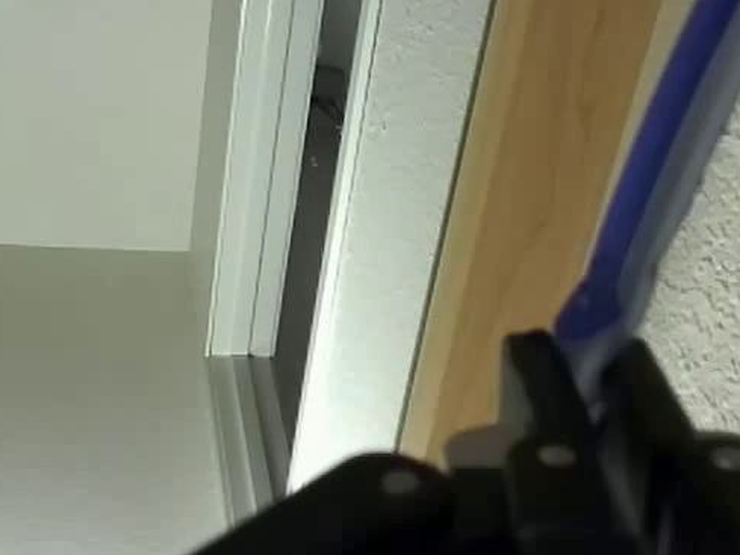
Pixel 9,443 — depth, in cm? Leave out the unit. 229.5
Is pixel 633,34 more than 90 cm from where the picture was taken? No
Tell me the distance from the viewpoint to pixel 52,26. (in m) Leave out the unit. 2.693
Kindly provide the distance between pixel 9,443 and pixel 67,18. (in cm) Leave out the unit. 104.4
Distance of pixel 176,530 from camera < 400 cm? Yes
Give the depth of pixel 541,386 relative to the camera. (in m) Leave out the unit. 0.150
